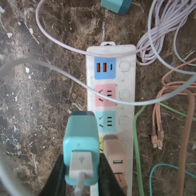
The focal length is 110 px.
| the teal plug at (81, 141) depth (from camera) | 0.074 metres |
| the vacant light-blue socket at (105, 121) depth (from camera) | 0.191 metres |
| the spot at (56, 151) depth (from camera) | 0.216 metres |
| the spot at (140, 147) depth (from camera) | 0.241 metres |
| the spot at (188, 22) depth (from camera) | 0.215 metres |
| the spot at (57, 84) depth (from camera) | 0.197 metres |
